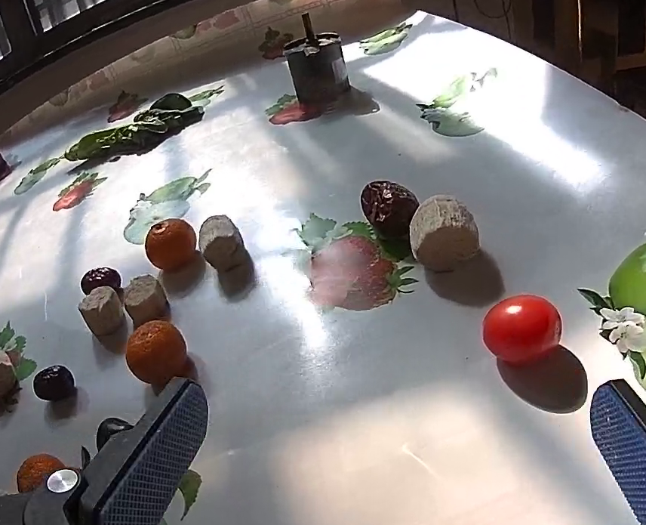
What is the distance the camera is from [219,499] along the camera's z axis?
0.171 m

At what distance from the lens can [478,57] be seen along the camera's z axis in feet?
1.215

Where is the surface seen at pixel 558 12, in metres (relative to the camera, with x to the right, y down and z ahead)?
(0.661, -0.733, 1.076)

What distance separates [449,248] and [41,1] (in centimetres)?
162.4

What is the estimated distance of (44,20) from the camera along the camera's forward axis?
119.4 cm

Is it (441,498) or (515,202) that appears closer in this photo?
(441,498)

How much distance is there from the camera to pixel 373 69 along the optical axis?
0.485 meters

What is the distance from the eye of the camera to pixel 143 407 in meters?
0.219

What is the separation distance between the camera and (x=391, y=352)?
20.3cm

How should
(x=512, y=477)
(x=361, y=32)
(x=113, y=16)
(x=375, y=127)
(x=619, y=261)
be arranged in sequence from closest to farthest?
(x=512, y=477), (x=619, y=261), (x=375, y=127), (x=361, y=32), (x=113, y=16)

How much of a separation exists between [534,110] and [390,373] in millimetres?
213

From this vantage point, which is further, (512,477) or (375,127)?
(375,127)

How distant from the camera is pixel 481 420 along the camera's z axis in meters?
0.165

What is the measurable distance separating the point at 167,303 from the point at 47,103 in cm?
65.7

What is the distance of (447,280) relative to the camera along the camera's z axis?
225 mm

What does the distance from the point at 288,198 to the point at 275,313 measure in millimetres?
108

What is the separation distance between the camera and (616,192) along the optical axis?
0.211 metres

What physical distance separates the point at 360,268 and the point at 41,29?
1.578m

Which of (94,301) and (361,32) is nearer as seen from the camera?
(94,301)

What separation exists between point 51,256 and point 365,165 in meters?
0.287

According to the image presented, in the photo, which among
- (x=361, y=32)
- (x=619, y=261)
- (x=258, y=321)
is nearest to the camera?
(x=619, y=261)

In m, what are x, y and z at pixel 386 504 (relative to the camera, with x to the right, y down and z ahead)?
(0.020, 0.089, 0.152)

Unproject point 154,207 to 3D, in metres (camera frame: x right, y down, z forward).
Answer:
(-0.145, -0.045, 0.375)
